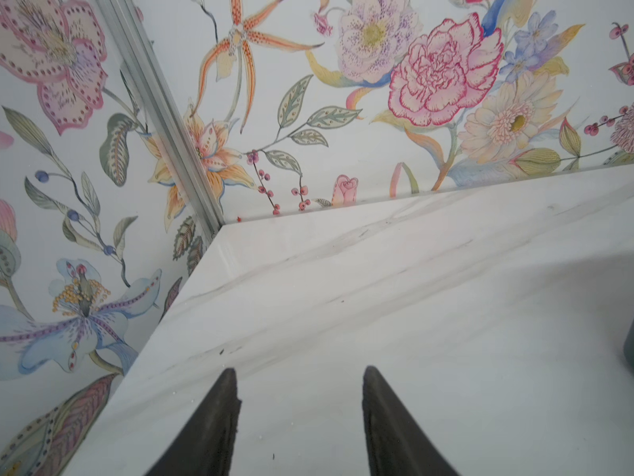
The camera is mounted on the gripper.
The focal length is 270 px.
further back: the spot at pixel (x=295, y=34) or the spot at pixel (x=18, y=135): the spot at pixel (x=295, y=34)
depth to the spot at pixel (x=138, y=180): 39.1 centimetres
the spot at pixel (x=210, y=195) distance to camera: 52.0 centimetres
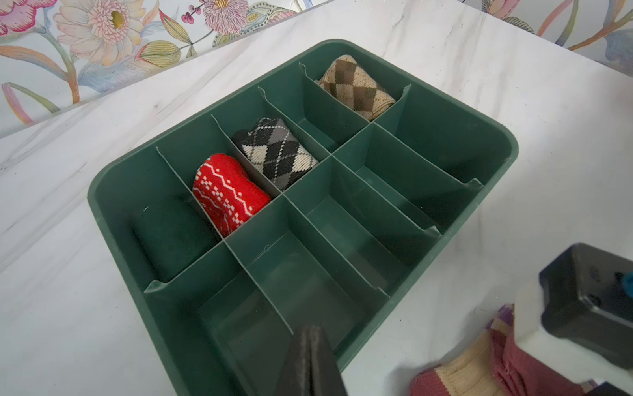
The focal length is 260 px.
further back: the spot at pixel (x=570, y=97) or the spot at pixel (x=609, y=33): the spot at pixel (x=609, y=33)
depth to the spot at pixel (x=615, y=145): 33.7 centimetres
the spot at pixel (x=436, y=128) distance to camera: 29.0 centimetres
